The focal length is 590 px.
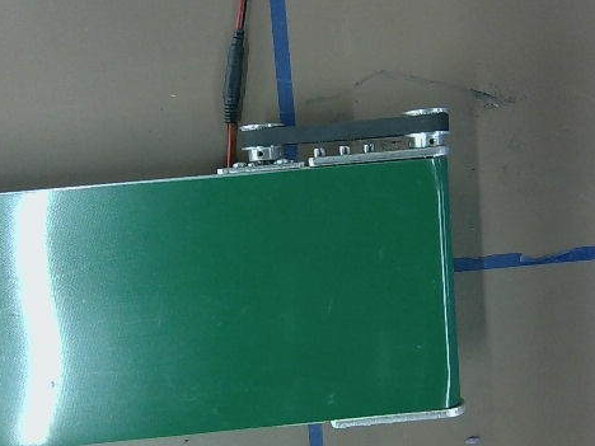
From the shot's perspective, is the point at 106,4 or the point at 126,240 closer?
the point at 126,240

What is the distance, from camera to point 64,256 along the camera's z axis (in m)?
0.346

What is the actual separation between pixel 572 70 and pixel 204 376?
316 mm

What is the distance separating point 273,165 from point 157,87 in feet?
0.359

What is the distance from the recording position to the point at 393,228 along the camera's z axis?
34.2 cm

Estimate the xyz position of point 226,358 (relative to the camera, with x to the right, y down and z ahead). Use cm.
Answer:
(-4.2, 8.1, 34.9)

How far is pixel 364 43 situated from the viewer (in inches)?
15.57

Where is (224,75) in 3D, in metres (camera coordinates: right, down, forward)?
(-0.048, -0.097, 0.397)

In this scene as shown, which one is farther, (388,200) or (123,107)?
(123,107)

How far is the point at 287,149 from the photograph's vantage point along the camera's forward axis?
1.189 feet

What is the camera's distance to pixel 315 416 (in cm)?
35.0

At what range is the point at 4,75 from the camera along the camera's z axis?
1.303 ft

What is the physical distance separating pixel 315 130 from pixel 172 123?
0.107 meters

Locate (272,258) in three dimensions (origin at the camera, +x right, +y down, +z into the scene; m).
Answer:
(-0.014, 0.021, 0.345)

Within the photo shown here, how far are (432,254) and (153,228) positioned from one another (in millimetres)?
164

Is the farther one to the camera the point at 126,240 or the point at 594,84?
the point at 594,84

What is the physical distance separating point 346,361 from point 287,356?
35 mm

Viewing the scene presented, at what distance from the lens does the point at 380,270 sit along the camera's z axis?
0.345m

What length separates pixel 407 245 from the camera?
0.343 meters

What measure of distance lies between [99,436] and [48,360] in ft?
0.179

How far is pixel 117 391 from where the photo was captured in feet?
1.152
